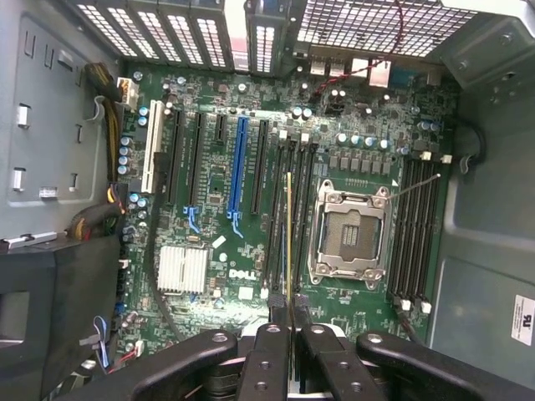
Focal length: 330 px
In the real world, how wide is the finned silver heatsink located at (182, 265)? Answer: 1.8 inches, roughly.
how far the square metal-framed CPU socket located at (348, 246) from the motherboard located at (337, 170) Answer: About 2.9 inches, straight-line.
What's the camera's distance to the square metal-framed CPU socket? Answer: Somewhere near 12.6 inches.
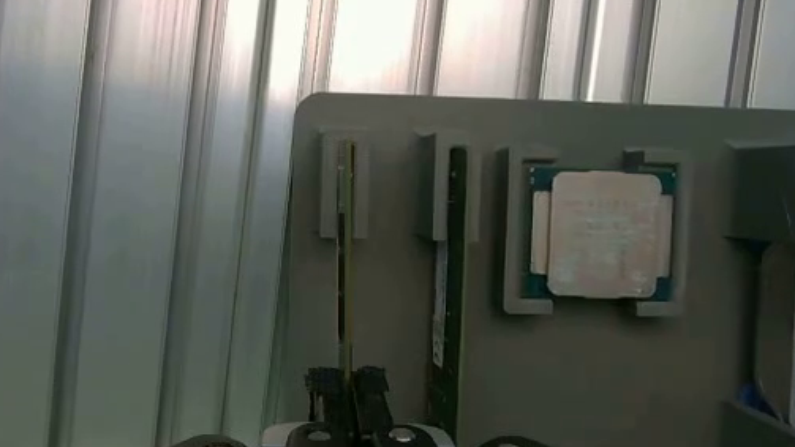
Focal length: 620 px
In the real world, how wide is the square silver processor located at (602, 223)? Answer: 1.9 inches, roughly.
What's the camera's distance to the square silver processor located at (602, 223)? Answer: Somewhere near 8.3 inches.
